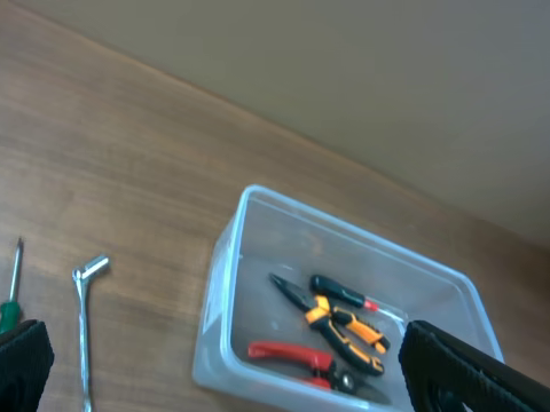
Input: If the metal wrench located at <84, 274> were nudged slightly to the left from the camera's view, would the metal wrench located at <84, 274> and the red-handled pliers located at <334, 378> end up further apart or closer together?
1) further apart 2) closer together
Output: 1)
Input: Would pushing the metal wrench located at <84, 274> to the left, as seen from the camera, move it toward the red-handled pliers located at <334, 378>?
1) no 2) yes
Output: 1)
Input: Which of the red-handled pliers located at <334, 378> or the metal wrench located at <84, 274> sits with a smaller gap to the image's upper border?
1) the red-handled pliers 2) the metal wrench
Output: 2)
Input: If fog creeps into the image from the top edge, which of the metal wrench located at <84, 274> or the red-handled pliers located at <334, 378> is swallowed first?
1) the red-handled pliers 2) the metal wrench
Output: 2)
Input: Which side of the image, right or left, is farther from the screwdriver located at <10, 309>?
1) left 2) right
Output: 2)
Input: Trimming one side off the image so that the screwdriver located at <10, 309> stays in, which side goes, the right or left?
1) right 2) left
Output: 1)
